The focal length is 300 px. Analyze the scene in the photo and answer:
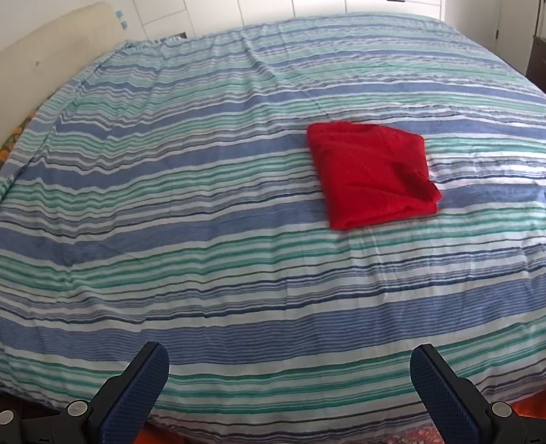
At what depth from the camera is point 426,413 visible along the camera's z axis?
9.43 inches

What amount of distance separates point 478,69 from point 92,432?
117.9 cm

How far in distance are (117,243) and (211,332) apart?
282 millimetres

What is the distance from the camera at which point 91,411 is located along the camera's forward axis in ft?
0.21

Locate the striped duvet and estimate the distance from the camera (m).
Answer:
(195, 251), 0.453 m

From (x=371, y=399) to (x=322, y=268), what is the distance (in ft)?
0.60

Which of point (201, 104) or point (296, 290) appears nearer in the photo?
point (296, 290)

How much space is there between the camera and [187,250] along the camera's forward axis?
45.8 cm

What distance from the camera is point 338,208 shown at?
1.394 ft

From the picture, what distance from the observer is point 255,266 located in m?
0.41

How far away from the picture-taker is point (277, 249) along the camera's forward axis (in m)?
0.42

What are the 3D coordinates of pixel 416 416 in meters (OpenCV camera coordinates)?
(0.156, 0.206, 0.241)

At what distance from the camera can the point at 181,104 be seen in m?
0.81

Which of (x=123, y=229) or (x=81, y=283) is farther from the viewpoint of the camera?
(x=123, y=229)

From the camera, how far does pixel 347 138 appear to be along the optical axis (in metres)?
0.52

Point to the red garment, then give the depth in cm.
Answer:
(376, 174), 44.9 cm

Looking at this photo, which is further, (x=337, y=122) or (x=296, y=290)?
(x=337, y=122)

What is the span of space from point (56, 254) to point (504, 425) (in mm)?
695

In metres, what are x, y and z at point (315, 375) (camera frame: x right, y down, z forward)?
(0.046, 0.169, 0.294)
